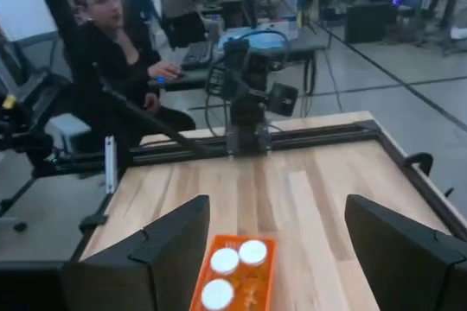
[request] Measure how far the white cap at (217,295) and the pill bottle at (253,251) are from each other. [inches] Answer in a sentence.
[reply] The vector from the white cap at (217,295) to the pill bottle at (253,251) has a length of 3.4 inches.
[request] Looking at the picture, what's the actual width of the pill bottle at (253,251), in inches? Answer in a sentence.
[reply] The physical width of the pill bottle at (253,251) comes out to 1.8 inches.
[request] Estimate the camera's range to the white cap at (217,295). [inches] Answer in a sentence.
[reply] The white cap at (217,295) is at a depth of 15.7 inches.
